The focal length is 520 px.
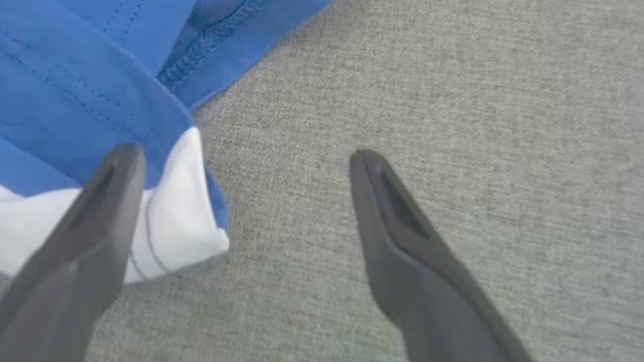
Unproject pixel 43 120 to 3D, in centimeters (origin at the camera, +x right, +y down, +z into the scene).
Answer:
(-7.3, -1.5, 12.8)

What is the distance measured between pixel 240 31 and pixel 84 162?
0.060 meters

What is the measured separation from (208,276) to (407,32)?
0.096 m

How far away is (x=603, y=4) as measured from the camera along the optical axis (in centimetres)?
17.1

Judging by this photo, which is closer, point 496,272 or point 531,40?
point 496,272

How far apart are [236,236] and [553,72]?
0.103 metres

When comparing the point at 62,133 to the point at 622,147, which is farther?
the point at 622,147

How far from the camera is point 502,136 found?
0.514 ft

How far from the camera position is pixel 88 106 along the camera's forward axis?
12.7cm

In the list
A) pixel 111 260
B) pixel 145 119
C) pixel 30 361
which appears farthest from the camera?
pixel 145 119

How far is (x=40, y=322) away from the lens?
0.067m

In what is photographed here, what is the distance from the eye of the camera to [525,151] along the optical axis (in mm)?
155

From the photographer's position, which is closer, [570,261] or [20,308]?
[20,308]

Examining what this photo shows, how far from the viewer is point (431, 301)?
8.1cm

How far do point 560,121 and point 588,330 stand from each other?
0.055 m

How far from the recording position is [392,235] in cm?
9.0

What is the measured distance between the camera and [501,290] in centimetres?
14.5

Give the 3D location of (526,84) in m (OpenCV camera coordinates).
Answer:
(0.059, -0.029, 0.162)

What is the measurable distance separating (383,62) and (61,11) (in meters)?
0.095

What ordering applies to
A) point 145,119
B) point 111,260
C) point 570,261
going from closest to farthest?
point 111,260, point 145,119, point 570,261

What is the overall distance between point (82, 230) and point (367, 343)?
0.276ft

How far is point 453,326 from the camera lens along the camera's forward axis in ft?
0.253

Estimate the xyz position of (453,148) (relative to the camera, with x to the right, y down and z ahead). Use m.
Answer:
(0.036, -0.010, 0.155)
